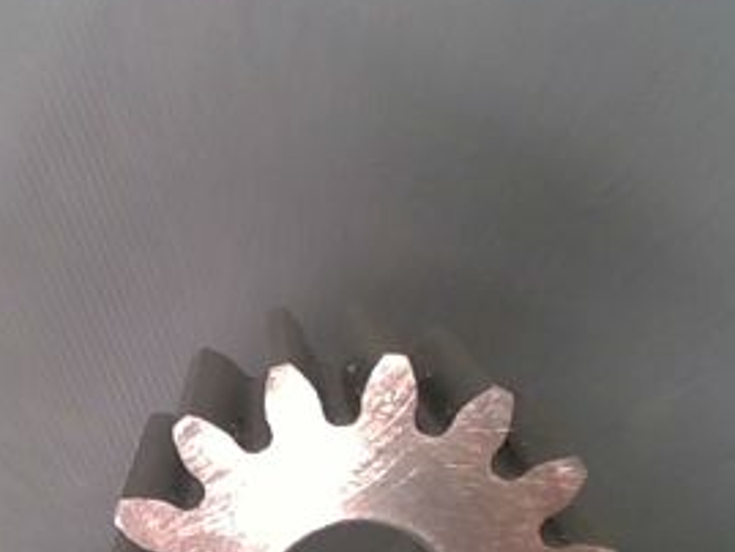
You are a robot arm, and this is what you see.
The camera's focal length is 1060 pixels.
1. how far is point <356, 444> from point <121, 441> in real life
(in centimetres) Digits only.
7.5
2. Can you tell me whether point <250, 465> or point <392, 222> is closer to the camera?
point <250, 465>
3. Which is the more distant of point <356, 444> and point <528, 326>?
point <528, 326>
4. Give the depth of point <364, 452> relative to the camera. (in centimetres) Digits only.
7.9
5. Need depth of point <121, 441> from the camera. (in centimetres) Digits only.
14.6
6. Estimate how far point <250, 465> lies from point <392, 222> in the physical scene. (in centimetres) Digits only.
7.1
